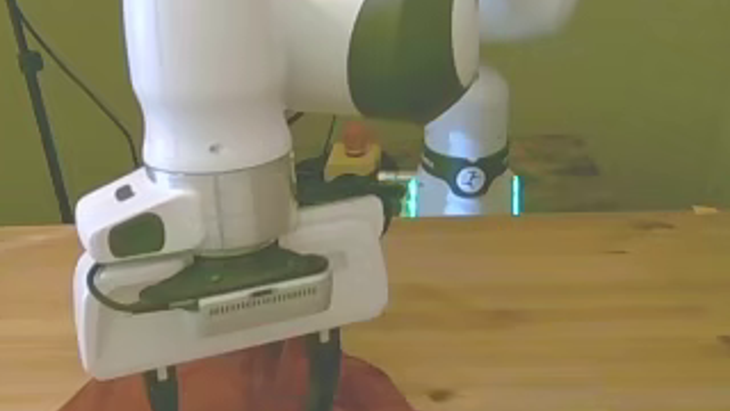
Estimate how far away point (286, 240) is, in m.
0.542
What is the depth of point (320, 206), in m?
0.558
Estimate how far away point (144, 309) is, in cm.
52.7
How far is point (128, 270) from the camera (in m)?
0.505
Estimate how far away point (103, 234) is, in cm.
48.7
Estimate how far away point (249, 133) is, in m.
0.486
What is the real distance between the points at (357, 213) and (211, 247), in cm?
10.2
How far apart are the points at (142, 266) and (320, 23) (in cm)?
17.2
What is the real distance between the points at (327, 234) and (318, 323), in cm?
6.2
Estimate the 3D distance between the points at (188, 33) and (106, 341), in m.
0.188
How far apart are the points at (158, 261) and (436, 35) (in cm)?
20.2
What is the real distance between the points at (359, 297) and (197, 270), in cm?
11.1
